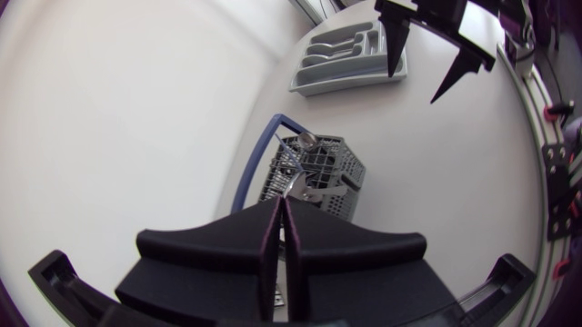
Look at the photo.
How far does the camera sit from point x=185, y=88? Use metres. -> 0.646 metres
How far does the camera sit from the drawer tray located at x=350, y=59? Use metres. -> 0.514 metres
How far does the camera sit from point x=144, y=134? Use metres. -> 0.536 metres
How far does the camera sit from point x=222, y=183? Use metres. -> 0.734 metres
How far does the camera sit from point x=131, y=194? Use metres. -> 0.489 metres
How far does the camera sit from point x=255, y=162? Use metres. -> 0.286 metres
